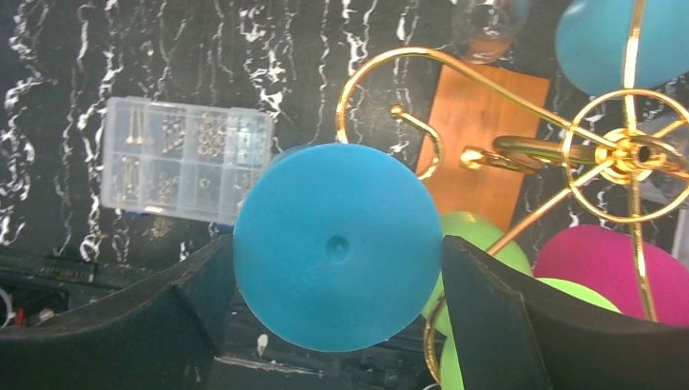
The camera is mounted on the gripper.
Checking the surface at (x=249, y=274) against the surface at (x=341, y=366), the farther from the camera turns out to be the surface at (x=341, y=366).
Checking the surface at (x=204, y=110) against the surface at (x=41, y=287), the farther from the camera turns out to be the surface at (x=41, y=287).
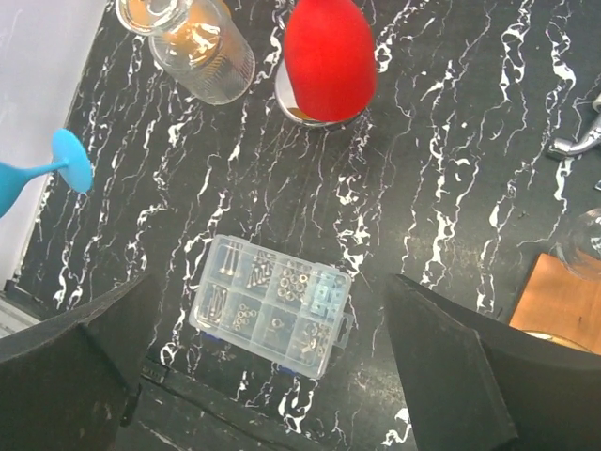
Checking the surface at (x=156, y=397) against the surface at (x=532, y=320), the farther from the camera turns out to be the surface at (x=156, y=397).
Checking the surface at (x=46, y=35) against the surface at (x=557, y=24), the farther from the camera turns out to be the surface at (x=46, y=35).
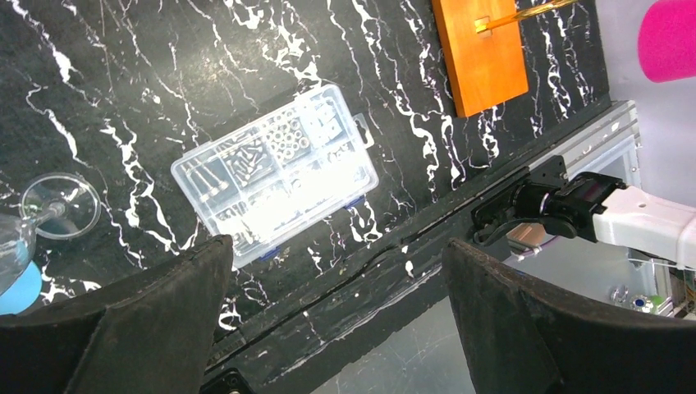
Checking the surface at (x=368, y=213) against the surface at (x=39, y=51), the farther from the camera turns out to be the surface at (x=368, y=213).
Checking the surface at (x=132, y=51) against the surface at (x=382, y=153), the farther from the camera turns out to be the surface at (x=382, y=153).
